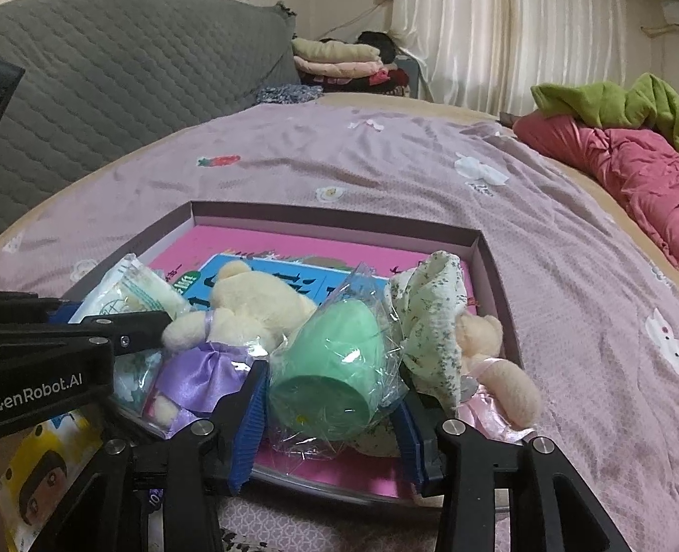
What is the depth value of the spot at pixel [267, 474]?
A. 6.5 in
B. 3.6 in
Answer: B
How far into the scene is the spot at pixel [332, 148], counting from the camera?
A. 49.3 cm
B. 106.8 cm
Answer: A
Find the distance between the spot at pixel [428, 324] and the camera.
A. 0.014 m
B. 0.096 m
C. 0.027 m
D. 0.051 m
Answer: B
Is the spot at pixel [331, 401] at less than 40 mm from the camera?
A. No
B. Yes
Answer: A
